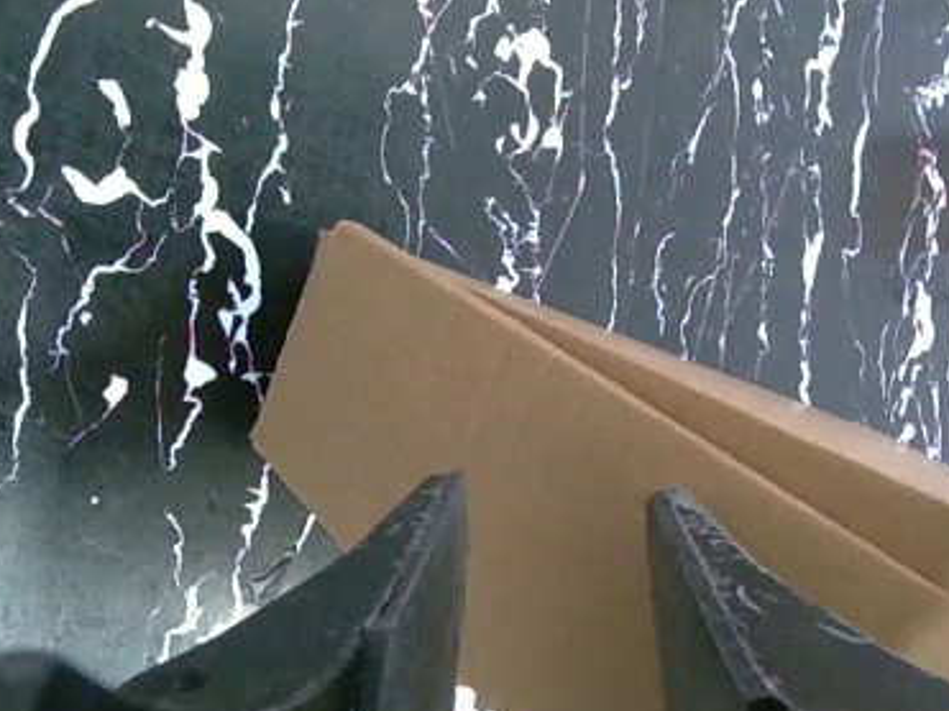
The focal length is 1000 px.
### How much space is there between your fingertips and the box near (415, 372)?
3.1 inches

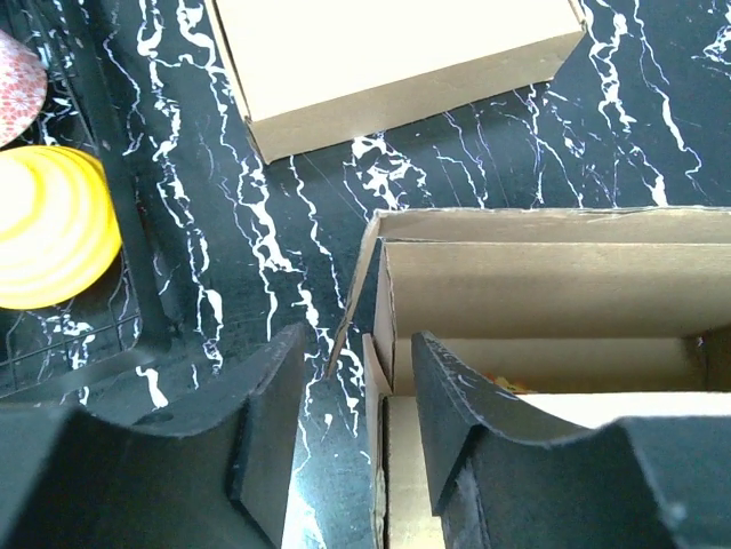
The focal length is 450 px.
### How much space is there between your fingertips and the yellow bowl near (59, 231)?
9.9 inches

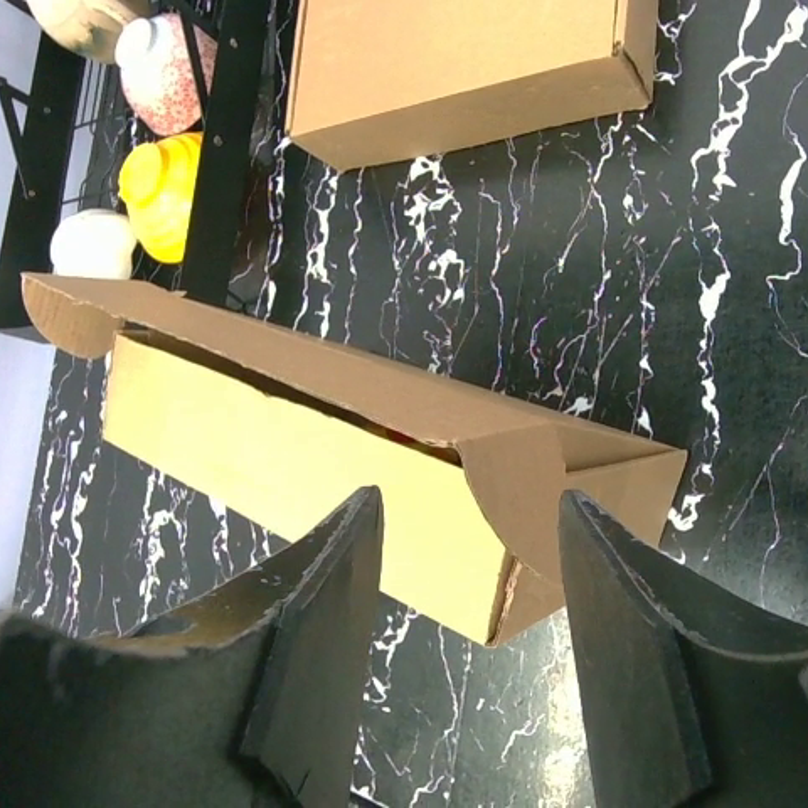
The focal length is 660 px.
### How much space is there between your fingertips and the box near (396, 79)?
15.1 inches

